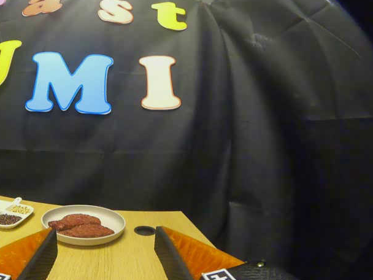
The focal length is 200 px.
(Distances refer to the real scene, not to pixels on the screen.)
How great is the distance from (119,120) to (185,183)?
0.382 meters

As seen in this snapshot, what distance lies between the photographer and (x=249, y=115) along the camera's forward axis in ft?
2.647

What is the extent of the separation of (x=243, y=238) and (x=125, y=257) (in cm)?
55.2

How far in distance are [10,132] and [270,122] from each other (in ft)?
3.300

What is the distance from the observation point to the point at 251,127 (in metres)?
0.793

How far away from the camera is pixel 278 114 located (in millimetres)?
714

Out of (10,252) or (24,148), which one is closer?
(10,252)

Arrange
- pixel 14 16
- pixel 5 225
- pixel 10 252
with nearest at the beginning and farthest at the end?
1. pixel 10 252
2. pixel 5 225
3. pixel 14 16

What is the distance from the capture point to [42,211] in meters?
0.410

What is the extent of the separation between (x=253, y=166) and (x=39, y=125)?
84.2 centimetres

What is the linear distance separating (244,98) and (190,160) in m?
0.385

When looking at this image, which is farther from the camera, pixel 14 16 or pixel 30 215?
pixel 14 16

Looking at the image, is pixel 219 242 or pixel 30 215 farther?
pixel 219 242

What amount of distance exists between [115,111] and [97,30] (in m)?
0.461

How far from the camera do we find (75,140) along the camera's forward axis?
0.657 m

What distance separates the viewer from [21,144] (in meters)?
0.557

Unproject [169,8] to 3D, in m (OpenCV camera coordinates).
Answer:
(0.000, -0.836, 0.899)

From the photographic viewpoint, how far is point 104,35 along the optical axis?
0.734 metres

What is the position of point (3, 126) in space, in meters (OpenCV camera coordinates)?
(-0.675, -0.077, 0.524)

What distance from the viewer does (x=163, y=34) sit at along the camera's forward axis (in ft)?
2.823

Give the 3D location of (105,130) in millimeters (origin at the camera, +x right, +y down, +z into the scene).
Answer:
(-299, -43, 708)

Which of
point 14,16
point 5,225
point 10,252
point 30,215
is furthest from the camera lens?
point 14,16

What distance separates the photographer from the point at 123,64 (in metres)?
0.760
